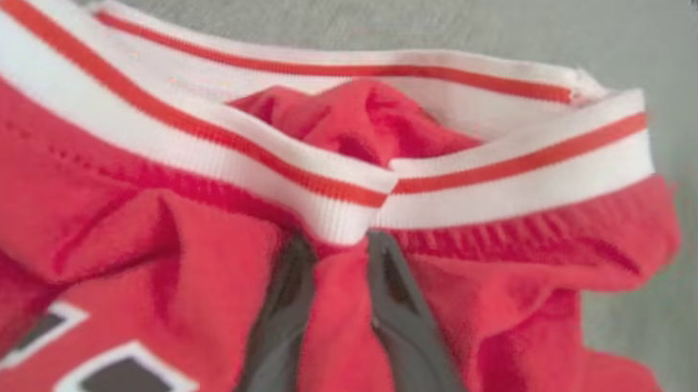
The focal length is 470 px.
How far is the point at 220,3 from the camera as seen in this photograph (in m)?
0.182

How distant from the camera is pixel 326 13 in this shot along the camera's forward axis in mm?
205

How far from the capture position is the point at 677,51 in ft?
1.150

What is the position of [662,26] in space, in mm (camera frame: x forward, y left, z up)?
(357, -246, 134)

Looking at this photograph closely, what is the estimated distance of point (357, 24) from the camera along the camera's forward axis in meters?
0.212

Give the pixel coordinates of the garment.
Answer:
[29, 163]

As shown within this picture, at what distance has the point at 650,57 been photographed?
0.329 metres

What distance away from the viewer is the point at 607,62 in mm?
300

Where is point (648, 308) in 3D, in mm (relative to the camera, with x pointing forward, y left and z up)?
(239, -158, -59)

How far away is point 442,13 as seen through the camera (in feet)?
0.804

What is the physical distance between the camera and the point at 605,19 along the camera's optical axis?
1.059 ft
